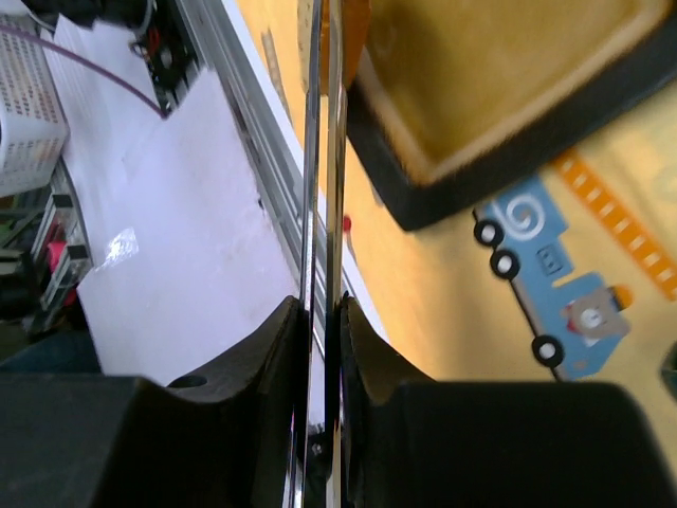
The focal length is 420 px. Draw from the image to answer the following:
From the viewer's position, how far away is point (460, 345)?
0.277m

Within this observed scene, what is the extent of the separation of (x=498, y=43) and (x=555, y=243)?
116 millimetres

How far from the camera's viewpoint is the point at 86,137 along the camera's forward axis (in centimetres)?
70.5

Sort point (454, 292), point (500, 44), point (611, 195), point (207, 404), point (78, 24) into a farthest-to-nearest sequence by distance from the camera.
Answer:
point (78, 24), point (454, 292), point (500, 44), point (611, 195), point (207, 404)

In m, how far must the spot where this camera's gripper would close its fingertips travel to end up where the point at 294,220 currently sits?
0.229

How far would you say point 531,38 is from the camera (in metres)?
0.218

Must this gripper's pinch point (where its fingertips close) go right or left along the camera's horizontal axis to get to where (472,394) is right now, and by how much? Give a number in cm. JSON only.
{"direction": "right", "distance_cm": 1.7}

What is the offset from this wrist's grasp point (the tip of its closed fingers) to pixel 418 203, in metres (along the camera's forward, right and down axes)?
(0.113, 0.057, -0.052)

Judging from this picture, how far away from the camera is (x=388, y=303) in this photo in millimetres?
312

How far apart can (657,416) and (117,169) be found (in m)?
0.689

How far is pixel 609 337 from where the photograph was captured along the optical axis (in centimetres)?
21.7

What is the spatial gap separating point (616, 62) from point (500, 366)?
0.175 metres

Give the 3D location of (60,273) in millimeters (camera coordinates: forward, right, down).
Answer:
(837, -568, 27)

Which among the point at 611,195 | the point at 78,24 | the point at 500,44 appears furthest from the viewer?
the point at 78,24

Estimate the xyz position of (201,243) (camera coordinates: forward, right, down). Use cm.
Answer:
(48.2, -16.0, -1.9)

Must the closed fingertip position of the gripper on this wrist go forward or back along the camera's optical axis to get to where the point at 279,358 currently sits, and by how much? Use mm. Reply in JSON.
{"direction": "back", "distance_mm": 59}

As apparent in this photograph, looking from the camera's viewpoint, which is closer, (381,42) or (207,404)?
(207,404)

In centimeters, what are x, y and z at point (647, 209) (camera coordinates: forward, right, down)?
(19.9, 15.0, -2.5)

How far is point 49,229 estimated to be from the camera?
33.75 inches

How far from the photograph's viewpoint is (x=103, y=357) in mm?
789

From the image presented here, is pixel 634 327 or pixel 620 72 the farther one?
pixel 634 327

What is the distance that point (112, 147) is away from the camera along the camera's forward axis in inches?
24.88

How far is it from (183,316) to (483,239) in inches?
16.32

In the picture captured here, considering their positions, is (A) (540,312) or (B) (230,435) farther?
(A) (540,312)

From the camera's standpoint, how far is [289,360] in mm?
101

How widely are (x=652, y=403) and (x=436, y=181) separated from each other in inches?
6.46

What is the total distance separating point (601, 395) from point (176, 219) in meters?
0.538
